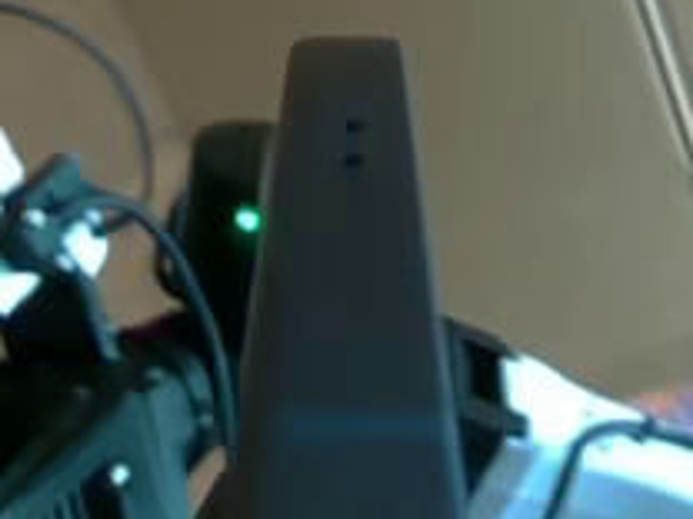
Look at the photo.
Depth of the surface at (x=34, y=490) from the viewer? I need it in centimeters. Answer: It's roughly 30.7 cm from the lens.
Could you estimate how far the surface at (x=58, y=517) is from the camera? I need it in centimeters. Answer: The camera is 31.3 cm from the surface at (x=58, y=517).
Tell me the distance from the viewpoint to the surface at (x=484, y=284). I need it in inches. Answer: The surface at (x=484, y=284) sits about 41.5 in away.
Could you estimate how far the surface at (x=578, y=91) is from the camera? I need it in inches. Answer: Approximately 37.9 in.
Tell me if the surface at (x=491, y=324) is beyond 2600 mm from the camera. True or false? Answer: False
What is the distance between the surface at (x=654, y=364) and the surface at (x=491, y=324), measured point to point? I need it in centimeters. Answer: Just about 16.6 cm.
